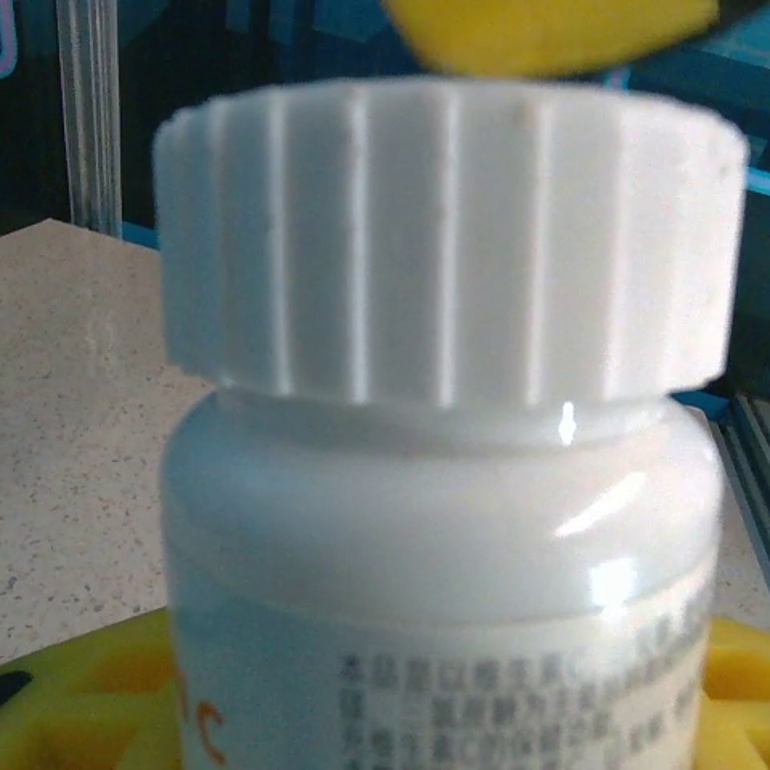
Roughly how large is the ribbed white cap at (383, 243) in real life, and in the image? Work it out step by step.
Actual span ≈ 5.1 cm
Opposite edges: (161, 243), (737, 243)
Span in the image = 737 - 161 = 576 px
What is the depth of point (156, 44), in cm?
60.7
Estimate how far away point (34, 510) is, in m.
0.338
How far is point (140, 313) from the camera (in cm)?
53.5
